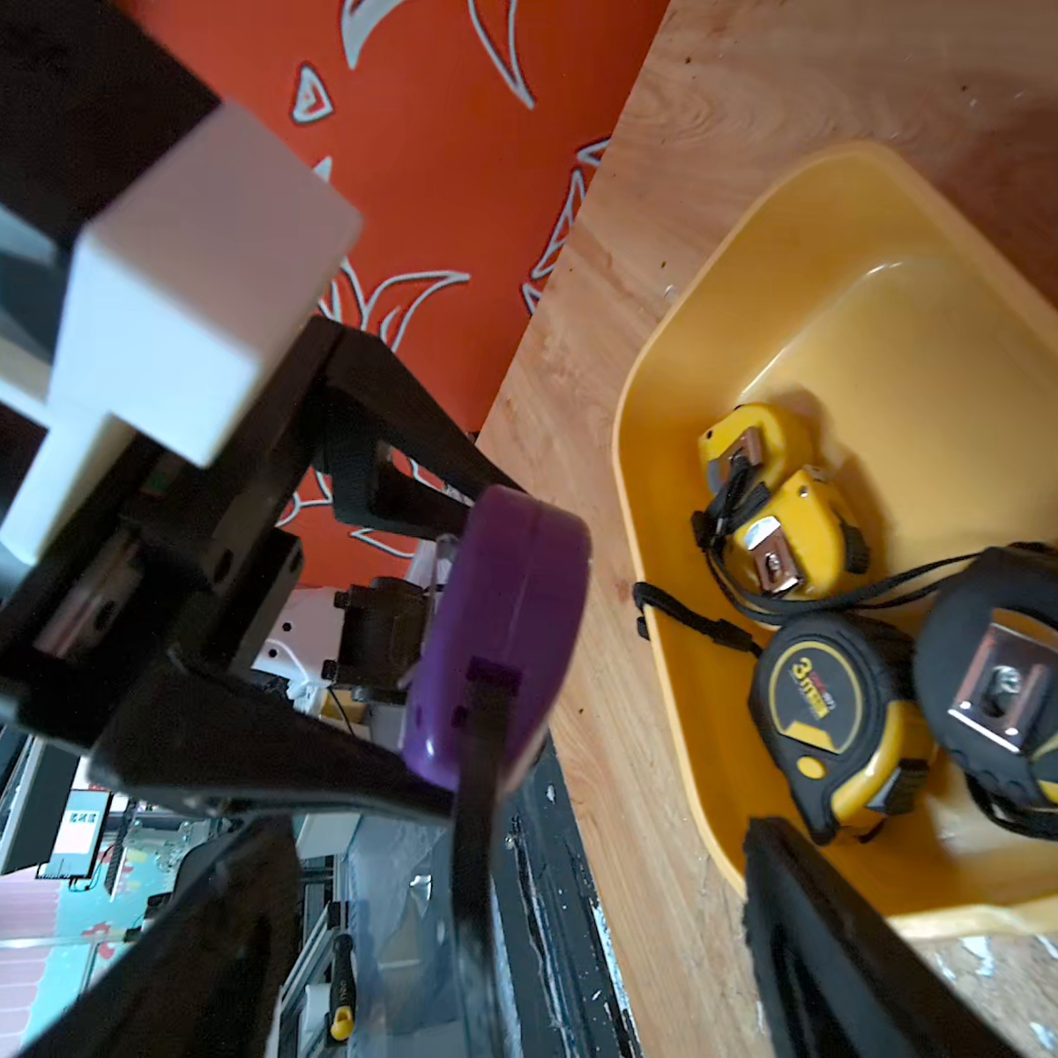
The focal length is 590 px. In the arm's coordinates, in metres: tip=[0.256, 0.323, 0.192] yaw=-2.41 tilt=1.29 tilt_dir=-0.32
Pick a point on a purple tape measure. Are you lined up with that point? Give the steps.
Purple tape measure: at (508, 619)
Going straight down, the gripper lands at: (1055, 872)
Gap right in the picture ≈ -0.003 m
Gap up in the picture ≈ 0.038 m
Picture right, in the arm's axes = (cos(yaw), sin(yaw)) = (cos(-2.41), sin(-2.41)) = (-0.744, -0.668)
Picture up, in the arm's axes = (-sin(yaw), cos(yaw)) = (0.668, -0.744)
Move = gap right · picture right + gap up · picture up = -0.003 · (-0.744, -0.668) + 0.038 · (0.668, -0.744) = (0.028, -0.026) m
New position = tip + move = (0.256, 0.323) + (0.028, -0.026) = (0.284, 0.297) m
Length of the move = √(0.028² + (-0.026)²) = 0.038 m
Lined up (within 0.02 m)? 0.038 ≥ 0.02, so no
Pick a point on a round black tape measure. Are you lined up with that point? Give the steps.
Round black tape measure: at (838, 718)
Going straight down, the gripper lands at: (1055, 872)
Gap right in the picture ≈ -0.034 m
Gap up in the picture ≈ 0.044 m
Picture right, in the arm's axes = (cos(yaw), sin(yaw)) = (cos(-2.41), sin(-2.41)) = (-0.744, -0.668)
Picture up, in the arm's axes = (-sin(yaw), cos(yaw)) = (0.668, -0.744)
Move = gap right · picture right + gap up · picture up = -0.034 · (-0.744, -0.668) + 0.044 · (0.668, -0.744) = (0.055, -0.010) m
New position = tip + move = (0.256, 0.323) + (0.055, -0.010) = (0.311, 0.313) m
Length of the move = √(0.055² + (-0.010)²) = 0.056 m
Lined up (within 0.02 m)? 0.056 ≥ 0.02, so no
